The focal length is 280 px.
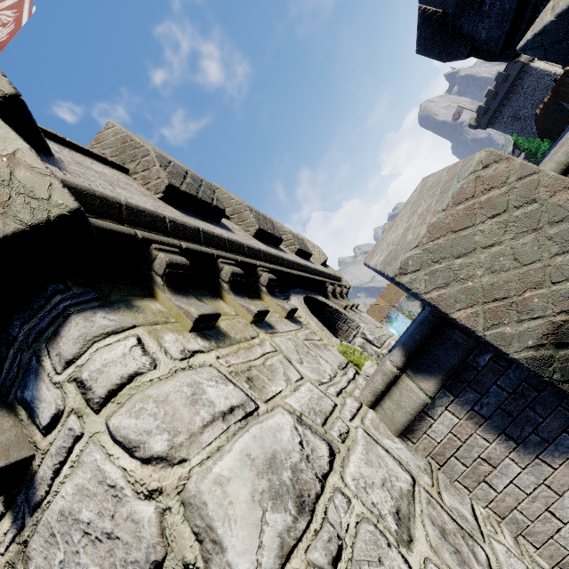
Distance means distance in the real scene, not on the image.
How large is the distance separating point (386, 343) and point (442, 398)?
4267 mm

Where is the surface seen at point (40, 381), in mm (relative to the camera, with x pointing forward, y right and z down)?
(1857, -1593, 636)

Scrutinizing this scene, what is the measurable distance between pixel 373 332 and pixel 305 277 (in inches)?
91.9

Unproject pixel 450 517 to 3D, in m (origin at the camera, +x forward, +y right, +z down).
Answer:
(2.25, 1.31, 1.84)

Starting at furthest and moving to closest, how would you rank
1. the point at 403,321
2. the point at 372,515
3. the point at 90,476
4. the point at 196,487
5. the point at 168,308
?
the point at 403,321, the point at 168,308, the point at 372,515, the point at 90,476, the point at 196,487

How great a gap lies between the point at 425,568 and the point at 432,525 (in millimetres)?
448

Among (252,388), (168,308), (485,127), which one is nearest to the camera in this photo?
(252,388)

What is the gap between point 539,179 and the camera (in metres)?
2.23

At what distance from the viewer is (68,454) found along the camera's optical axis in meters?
1.70

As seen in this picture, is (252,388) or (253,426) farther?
(252,388)

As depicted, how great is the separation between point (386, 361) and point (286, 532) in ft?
7.64

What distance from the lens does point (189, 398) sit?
5.84 feet

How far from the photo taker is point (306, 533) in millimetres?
1442

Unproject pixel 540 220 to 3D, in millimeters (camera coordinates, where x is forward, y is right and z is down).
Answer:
(2213, 1995, -501)

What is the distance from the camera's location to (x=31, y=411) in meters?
1.88

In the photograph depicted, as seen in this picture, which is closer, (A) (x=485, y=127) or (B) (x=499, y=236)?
(B) (x=499, y=236)

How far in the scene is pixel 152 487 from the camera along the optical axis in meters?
1.48

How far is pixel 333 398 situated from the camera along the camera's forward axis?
287cm

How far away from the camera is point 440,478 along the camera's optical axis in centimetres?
271

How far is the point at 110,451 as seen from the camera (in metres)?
1.58

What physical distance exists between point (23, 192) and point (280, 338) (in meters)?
2.62

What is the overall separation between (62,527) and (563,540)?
152 inches
